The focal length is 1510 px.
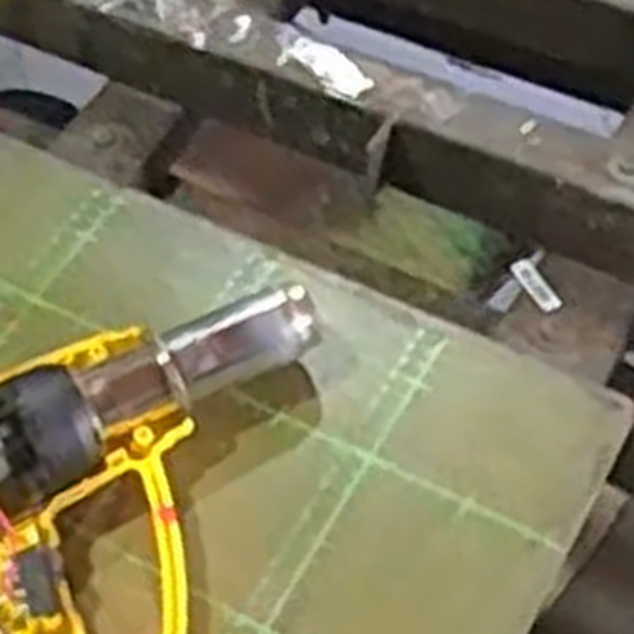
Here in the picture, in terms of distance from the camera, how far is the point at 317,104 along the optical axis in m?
0.84

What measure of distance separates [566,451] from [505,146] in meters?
0.17

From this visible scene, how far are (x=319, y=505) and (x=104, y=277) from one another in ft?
0.61

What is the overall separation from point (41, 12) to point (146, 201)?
0.482 ft

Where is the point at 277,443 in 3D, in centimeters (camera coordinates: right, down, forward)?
(-2.0, 6.2, 75.7)

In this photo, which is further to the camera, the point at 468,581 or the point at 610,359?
the point at 610,359

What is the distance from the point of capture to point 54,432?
70.3cm

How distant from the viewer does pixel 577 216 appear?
0.81 meters

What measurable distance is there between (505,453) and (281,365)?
11.6 centimetres

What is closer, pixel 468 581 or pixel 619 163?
pixel 468 581

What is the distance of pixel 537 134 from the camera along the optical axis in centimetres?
82.4

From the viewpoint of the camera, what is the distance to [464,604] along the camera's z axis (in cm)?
70.0

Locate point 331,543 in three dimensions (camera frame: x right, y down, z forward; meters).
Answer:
(0.006, 0.105, 0.724)

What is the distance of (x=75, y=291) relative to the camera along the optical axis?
32.44 inches

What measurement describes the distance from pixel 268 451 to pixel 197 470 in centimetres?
3.7

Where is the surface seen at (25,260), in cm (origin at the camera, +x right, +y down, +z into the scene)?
(-16.0, -3.1, 82.5)

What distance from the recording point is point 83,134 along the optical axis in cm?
89.3

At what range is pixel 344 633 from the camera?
69.8 cm

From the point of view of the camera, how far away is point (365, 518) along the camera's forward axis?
731mm

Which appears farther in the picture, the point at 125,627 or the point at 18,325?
the point at 18,325

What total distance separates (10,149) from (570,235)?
31.7 centimetres
